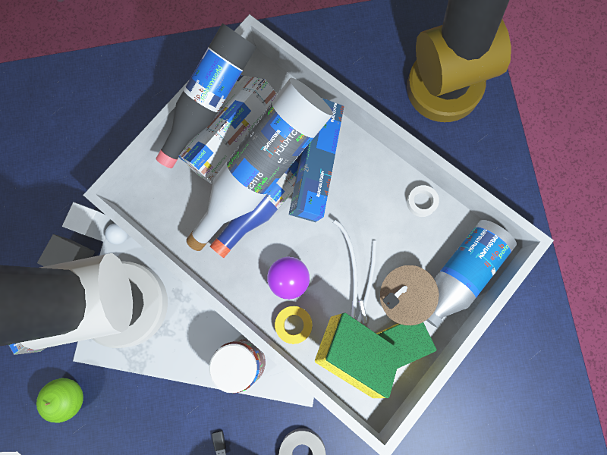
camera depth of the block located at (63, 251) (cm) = 77.4
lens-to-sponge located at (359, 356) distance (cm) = 66.6
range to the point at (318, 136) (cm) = 74.3
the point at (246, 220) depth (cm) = 77.0
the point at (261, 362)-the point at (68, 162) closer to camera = point at (261, 362)
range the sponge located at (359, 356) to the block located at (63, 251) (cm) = 49.0
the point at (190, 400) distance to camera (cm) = 77.4
